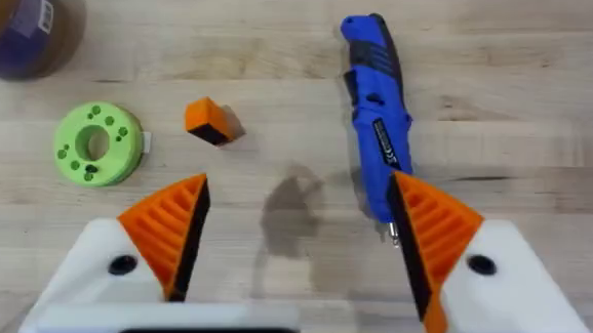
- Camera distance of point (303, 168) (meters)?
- about 0.389 meters
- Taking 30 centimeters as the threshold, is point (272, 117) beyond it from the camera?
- yes
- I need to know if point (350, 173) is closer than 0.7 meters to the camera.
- yes
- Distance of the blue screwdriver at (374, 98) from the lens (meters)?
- about 0.355 meters
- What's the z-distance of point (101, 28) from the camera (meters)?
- about 0.418 meters
